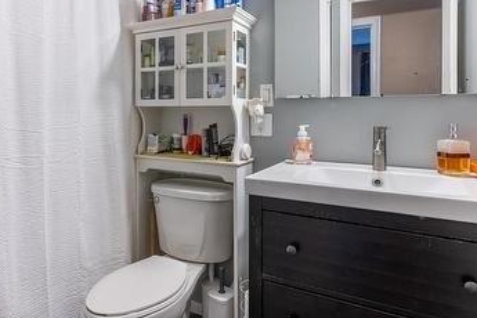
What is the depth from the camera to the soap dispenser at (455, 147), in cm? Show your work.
Edge pixels: (453, 124), (453, 175)
Actual size across the line of sight ≈ 18.8 cm
Size in pixels = 175 − 124 = 51 px
Focal length ≈ 320 px
Depth = focal length × actual size / size in pixels = 320 × 18.8 / 51 = 118.0 cm
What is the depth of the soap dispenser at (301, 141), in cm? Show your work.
Edge pixels: (303, 124), (302, 163)
Actual size across the line of sight ≈ 17.5 cm
Size in pixels = √((303 − 302)² + (163 − 124)²) = 39 px
Depth = focal length × actual size / size in pixels = 320 × 17.5 / 39 = 143.6 cm
